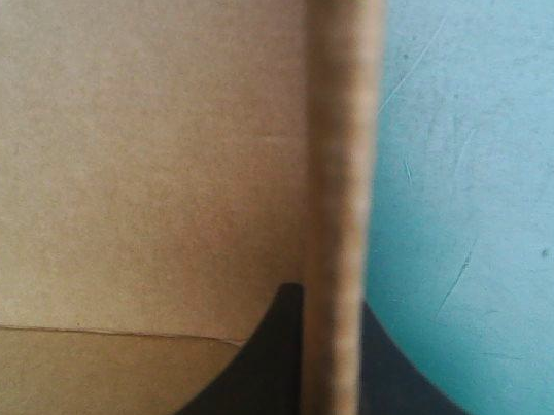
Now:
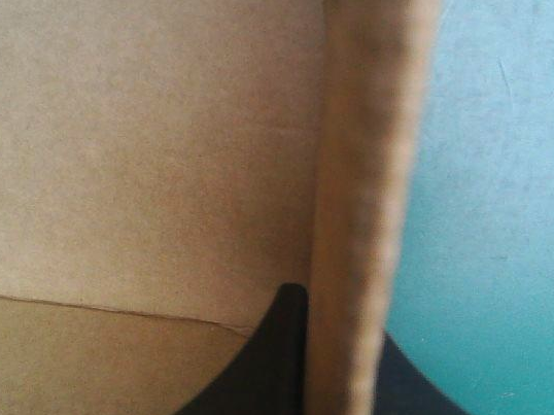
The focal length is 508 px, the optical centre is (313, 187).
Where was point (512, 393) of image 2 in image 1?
hidden
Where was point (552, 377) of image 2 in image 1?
hidden
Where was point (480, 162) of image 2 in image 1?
[386, 228]
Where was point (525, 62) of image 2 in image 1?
[421, 163]
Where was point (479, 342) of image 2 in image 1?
hidden
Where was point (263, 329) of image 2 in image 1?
on the gripper
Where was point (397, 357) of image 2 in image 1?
on the gripper
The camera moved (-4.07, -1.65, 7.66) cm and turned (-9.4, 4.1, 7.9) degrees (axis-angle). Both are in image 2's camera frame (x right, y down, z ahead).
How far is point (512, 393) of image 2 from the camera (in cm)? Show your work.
Match in image 1: hidden, so can't triangulate
Depth ≈ 19.7 cm
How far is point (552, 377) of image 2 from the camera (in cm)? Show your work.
Match in image 1: hidden, so can't triangulate
Depth ≈ 19.6 cm
